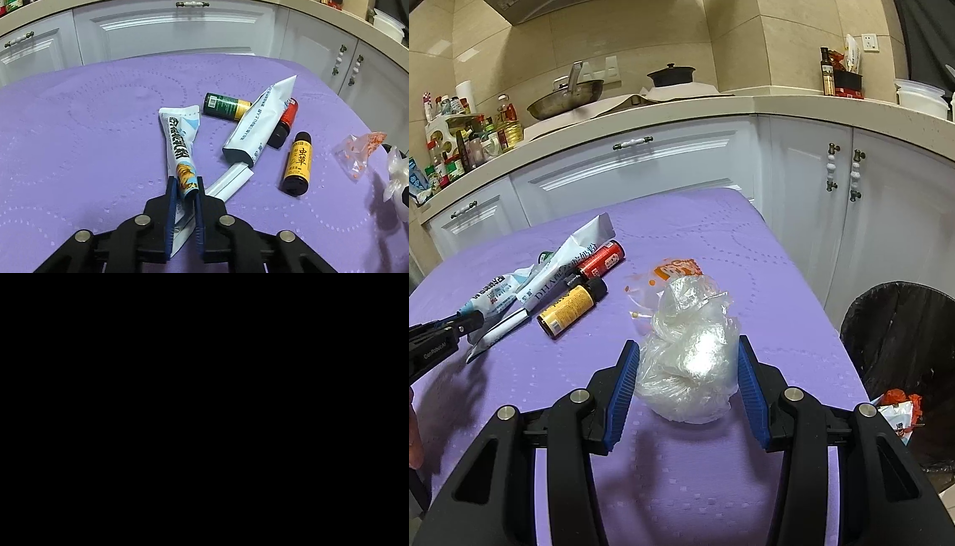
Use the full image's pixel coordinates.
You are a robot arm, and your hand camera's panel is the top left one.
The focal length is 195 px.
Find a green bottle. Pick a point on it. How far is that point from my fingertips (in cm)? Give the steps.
Where the fingertips would meet: pixel (186, 186), depth ≈ 13.1 cm
Green bottle: pixel (225, 106), depth ≈ 20.9 cm
Ahead = object depth - fingertip depth = 20.9 - 13.1 = 7.8 cm
Right of the fingertips ≈ 4.2 cm
Down from the fingertips ≈ -6.6 cm
Total distance = sqrt(ahead^2 + right^2 + down^2) = sqrt(7.8^2 + 4.2^2 + (-6.6)^2) = 11.0 cm
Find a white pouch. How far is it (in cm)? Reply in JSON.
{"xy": [258, 121], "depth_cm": 16.7}
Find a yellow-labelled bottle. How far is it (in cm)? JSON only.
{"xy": [299, 165], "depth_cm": 14.5}
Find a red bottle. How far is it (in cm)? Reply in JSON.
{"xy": [286, 121], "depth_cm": 18.8}
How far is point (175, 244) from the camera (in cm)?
11.6
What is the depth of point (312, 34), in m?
0.558
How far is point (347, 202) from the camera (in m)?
0.135
